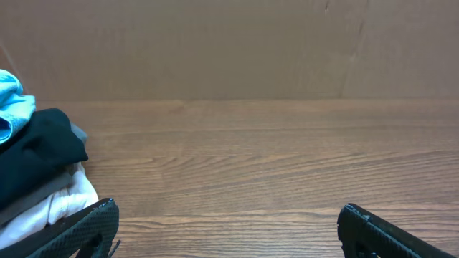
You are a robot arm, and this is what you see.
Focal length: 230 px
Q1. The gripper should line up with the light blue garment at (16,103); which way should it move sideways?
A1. left

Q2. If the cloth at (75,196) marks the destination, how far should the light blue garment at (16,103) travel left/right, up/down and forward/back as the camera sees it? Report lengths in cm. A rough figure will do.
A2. right: 8, down: 12, back: 1

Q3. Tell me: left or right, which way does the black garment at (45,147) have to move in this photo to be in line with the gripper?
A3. right

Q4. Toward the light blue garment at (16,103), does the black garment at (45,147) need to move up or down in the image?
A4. up

